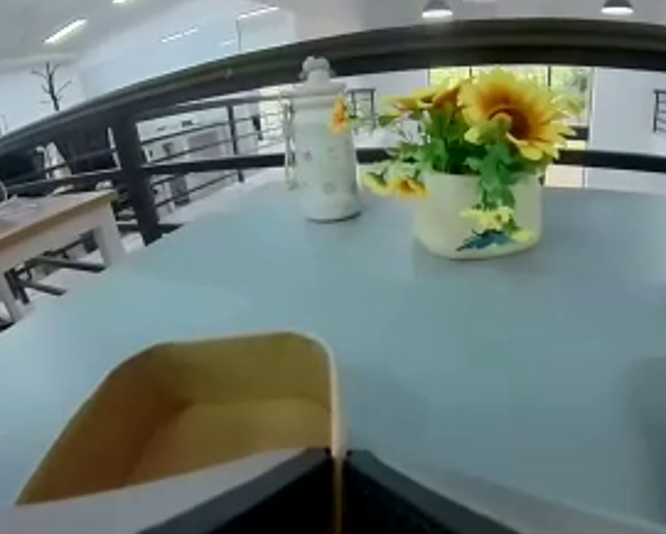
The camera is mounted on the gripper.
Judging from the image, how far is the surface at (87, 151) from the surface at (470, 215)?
Approximately 3.507 meters.
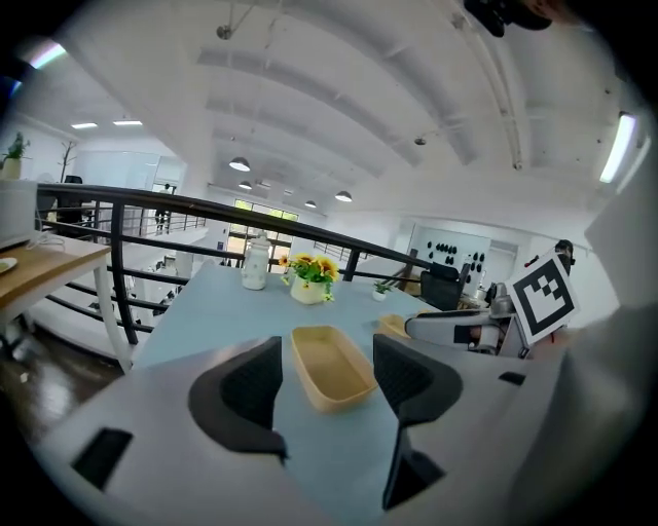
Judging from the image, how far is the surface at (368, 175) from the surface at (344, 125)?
Approximately 1.993 meters.
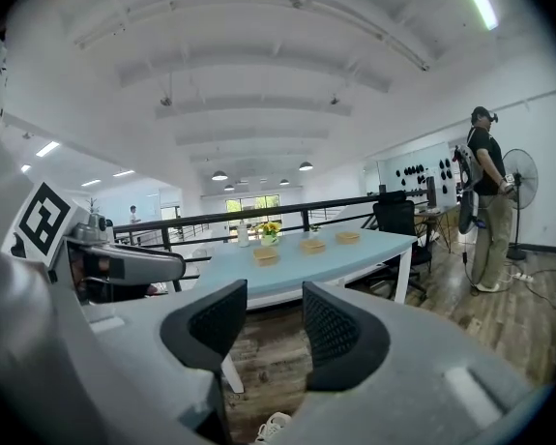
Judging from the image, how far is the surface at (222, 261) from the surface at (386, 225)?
Approximately 1.815 meters.
